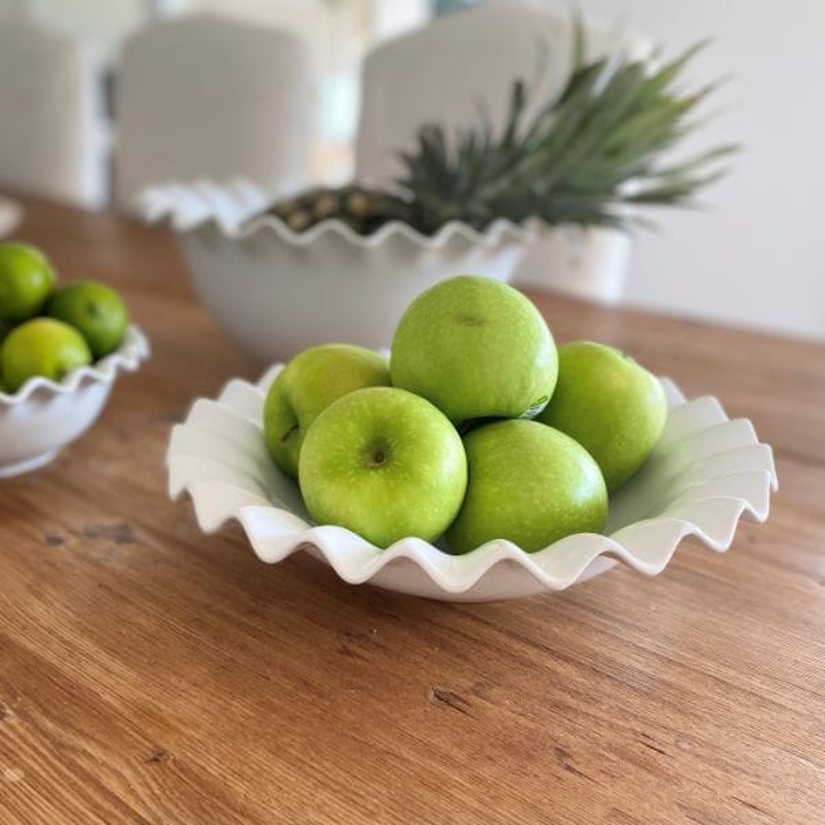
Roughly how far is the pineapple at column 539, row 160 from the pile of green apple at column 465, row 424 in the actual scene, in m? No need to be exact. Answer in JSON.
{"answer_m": 0.41}
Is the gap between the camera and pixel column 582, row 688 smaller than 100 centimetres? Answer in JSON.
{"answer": true}
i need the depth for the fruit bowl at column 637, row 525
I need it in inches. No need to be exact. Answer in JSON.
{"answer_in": 26}
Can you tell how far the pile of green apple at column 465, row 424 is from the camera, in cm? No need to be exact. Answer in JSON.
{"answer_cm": 74}
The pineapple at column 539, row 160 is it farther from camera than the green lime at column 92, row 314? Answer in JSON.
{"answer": true}
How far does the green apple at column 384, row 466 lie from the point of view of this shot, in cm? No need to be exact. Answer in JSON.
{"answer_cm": 67}
